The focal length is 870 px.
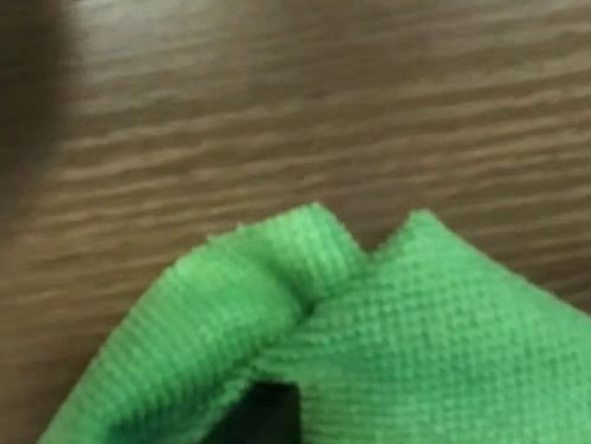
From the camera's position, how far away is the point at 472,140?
14.6cm

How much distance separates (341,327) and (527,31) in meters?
0.06

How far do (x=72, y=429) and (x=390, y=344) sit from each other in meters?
0.05

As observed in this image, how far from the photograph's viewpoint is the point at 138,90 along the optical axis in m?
0.15

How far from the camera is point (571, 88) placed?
0.475 feet

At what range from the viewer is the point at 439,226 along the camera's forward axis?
14.1 centimetres

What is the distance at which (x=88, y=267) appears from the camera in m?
0.15

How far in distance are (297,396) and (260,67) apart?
0.178 ft

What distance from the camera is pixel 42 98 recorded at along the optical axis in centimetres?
14.8

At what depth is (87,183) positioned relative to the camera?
0.491 ft

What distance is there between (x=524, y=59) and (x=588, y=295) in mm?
42

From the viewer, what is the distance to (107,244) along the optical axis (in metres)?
0.15

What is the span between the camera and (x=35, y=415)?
0.15m

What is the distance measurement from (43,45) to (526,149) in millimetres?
81

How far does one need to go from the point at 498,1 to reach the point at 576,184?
0.109 ft

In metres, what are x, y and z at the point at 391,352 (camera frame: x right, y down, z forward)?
(0.016, 0.021, 0.141)

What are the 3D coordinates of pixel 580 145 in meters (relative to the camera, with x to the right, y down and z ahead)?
(0.049, -0.013, 0.147)

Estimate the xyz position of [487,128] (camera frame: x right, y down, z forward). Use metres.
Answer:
(0.032, -0.016, 0.146)
